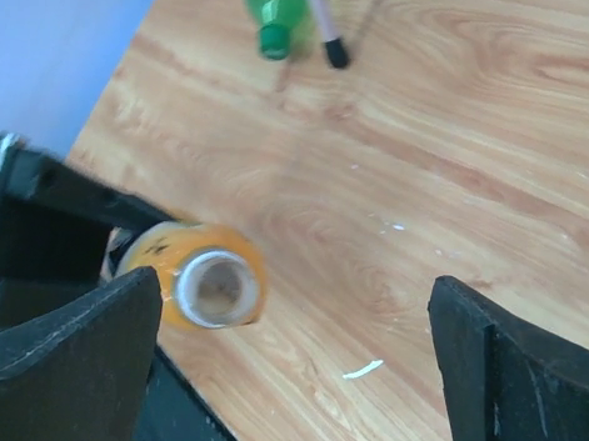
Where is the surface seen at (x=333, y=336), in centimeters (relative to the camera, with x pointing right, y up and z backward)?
(3.0, -8.7, -40.4)

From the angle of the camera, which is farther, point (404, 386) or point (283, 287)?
point (283, 287)

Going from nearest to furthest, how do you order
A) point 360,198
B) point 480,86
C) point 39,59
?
point 480,86 → point 360,198 → point 39,59

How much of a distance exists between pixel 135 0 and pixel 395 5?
0.428m

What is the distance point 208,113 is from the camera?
58.3 centimetres

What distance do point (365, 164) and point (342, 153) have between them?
0.092 ft

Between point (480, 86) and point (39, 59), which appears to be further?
point (39, 59)

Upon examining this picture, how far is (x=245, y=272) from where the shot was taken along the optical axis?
0.213m

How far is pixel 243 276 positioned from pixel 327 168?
25.8 centimetres

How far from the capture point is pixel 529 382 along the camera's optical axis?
7.7cm

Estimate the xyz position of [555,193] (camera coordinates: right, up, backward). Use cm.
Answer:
(16.6, 1.8, -33.4)

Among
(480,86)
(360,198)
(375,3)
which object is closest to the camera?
(480,86)

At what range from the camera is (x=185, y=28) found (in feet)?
2.176

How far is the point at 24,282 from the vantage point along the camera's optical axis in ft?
0.744

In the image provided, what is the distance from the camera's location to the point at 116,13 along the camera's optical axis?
732 mm

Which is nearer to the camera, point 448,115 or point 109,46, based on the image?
point 448,115

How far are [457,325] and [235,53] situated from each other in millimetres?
518

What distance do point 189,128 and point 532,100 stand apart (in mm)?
364

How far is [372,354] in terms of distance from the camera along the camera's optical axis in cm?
38.1

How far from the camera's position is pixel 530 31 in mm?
377

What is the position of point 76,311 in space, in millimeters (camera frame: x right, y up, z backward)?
(-44, -19, -111)

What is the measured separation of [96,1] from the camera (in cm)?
71.4

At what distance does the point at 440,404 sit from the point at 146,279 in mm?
261
